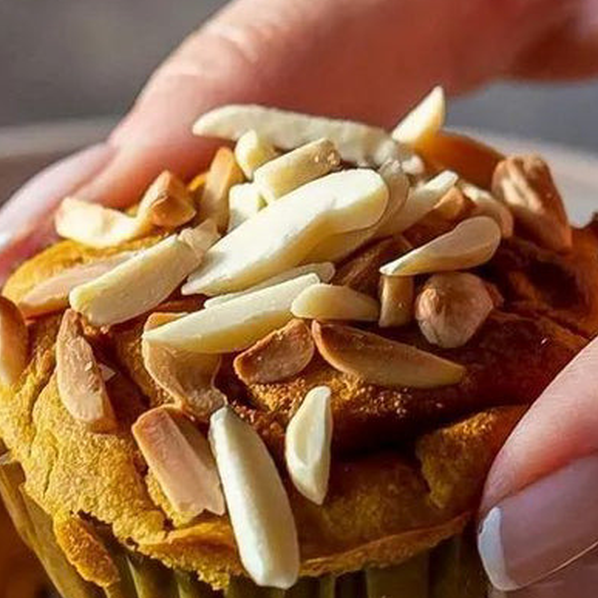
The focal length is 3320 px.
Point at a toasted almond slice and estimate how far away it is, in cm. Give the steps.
Pixel: (294, 232)
Endpoints: (186, 289), (385, 184)
Span in pixels = sqrt((385 - 186)^2 + (289 - 184)^2) = 225 px
Actual span ≈ 2.3 cm
Depth = focal length * actual span / span in pixels = 3320 * 2.3 / 225 = 33.9 cm
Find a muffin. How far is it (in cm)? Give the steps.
Pixel: (283, 390)
Endpoints: (47, 566), (553, 190)
Span in pixels = sqrt((553 - 47)^2 + (566 - 190)^2) = 630 px
Actual span ≈ 6.4 cm
Depth = focal length * actual span / span in pixels = 3320 * 6.4 / 630 = 33.7 cm
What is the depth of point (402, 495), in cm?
32.9
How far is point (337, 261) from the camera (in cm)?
33.8
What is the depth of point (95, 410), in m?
0.333
